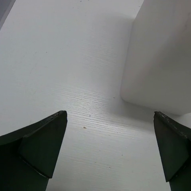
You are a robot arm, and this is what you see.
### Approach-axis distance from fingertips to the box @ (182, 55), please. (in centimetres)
8.0 centimetres

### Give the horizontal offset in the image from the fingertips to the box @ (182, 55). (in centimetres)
8.8 centimetres to the right

